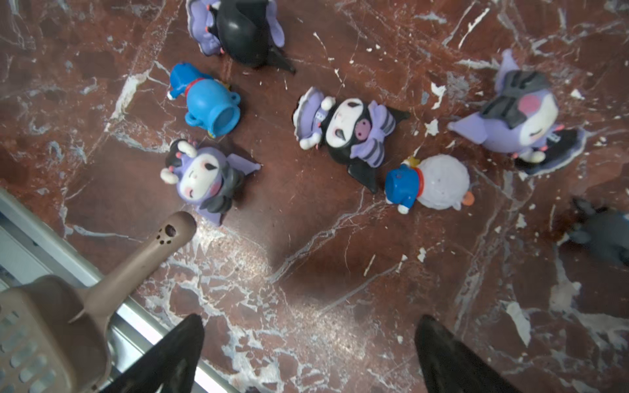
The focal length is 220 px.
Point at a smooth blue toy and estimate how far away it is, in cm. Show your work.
Position in the image: (213, 102)
Opposite edges: (188, 124), (214, 79)
Apparent size = √((214 − 188)² + (124 − 79)²) = 52 px
Real size ≈ 3.1 cm
Distance = focal length × real size ÷ apparent size = 220 × 3.1 ÷ 52 = 13.1 cm
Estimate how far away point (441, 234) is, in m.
0.150
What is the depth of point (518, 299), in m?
0.146
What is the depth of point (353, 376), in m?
0.151
